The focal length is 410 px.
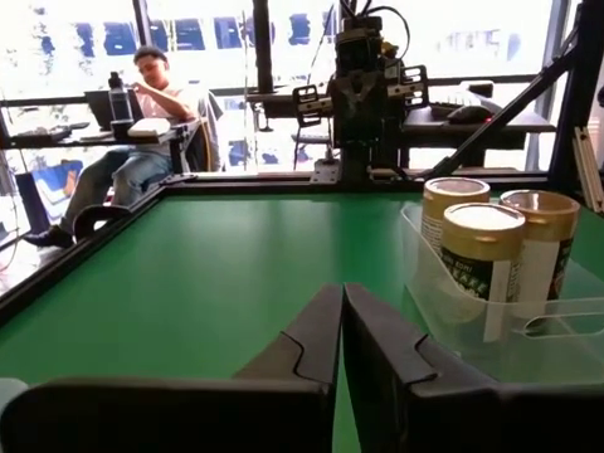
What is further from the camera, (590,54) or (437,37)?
(437,37)

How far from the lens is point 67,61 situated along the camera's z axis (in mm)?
2848

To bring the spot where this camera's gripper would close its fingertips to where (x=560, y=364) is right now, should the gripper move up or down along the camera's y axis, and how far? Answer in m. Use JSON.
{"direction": "down", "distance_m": 0.076}

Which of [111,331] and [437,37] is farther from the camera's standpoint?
[437,37]

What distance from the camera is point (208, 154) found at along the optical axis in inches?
100.72

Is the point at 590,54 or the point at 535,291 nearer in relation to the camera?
the point at 535,291

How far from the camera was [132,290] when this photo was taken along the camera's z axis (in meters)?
0.452

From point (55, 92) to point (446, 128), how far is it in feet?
9.595

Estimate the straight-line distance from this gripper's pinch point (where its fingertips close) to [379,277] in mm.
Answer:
353

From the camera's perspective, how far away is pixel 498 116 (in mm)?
689

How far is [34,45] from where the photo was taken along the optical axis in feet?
9.211

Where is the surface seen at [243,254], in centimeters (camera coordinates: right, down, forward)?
(-7.5, 3.6, 52.2)

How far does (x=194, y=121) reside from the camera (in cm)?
236.5

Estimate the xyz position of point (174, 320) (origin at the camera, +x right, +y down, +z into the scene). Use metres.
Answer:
(-0.124, 0.091, 0.394)

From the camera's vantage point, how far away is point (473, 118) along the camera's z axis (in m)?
1.002

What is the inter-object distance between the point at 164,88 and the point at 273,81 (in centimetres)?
149.4

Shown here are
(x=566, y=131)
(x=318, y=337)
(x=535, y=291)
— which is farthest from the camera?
(x=566, y=131)

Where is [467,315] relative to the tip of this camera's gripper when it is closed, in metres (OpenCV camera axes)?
(0.102, 0.040, 0.166)

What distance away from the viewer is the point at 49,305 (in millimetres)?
428

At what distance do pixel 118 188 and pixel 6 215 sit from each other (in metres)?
1.109

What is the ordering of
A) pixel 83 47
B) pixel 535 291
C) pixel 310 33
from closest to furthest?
pixel 535 291 → pixel 310 33 → pixel 83 47

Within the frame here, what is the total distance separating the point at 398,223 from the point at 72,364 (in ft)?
1.433

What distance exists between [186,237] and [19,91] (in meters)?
3.100

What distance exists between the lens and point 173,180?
800 millimetres

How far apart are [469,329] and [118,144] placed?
1.997 metres

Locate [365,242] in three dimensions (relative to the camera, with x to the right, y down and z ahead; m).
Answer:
(0.084, 0.021, 0.542)

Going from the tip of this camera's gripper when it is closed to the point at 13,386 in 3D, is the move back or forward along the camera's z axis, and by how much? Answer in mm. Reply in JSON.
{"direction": "forward", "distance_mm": 97}
